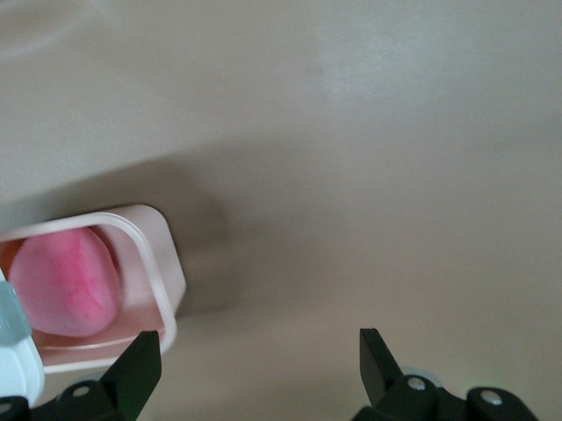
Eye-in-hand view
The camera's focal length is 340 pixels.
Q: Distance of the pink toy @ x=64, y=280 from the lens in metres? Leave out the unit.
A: 0.490
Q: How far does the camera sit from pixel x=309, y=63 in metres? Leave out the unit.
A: 0.512
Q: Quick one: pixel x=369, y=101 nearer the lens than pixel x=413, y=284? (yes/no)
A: yes
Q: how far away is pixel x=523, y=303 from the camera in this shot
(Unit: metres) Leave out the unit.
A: 0.609
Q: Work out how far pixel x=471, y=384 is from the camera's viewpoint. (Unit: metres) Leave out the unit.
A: 0.668
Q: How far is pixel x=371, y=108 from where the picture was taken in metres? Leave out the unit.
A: 0.527
